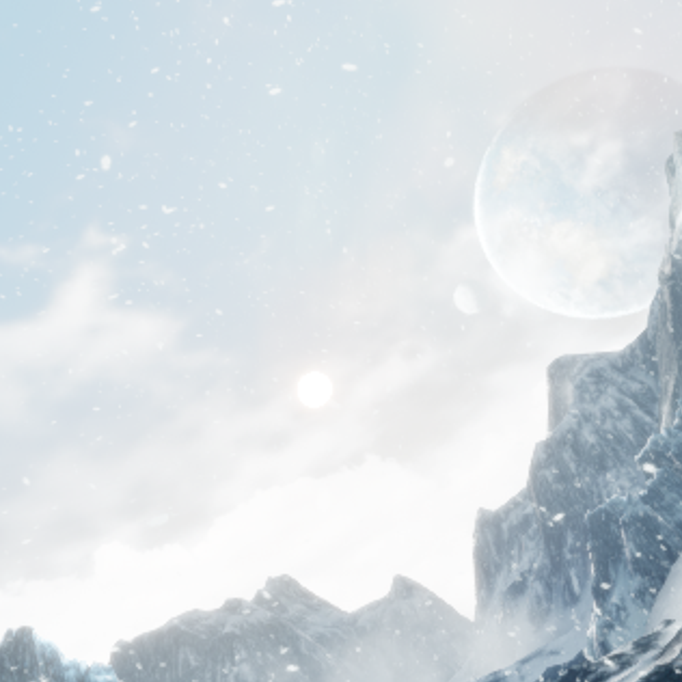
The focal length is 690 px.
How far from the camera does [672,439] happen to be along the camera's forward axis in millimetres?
50706

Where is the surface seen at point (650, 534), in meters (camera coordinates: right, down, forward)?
(19.84, 11.81, 44.53)

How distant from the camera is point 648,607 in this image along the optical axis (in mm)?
41427

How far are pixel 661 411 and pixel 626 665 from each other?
3253 cm

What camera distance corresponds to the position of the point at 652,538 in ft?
145

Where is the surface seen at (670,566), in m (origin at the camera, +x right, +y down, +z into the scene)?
(20.07, 13.18, 42.61)

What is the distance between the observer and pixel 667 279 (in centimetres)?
6055

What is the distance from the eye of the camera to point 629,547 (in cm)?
4456

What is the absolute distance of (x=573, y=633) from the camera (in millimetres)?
66273

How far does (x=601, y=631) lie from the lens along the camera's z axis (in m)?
41.9

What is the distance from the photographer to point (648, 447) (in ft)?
171

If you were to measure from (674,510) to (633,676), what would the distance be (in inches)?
783

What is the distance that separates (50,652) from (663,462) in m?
40.1

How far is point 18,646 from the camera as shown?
3695 centimetres

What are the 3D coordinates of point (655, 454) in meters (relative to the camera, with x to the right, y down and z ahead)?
(23.68, 8.07, 51.48)
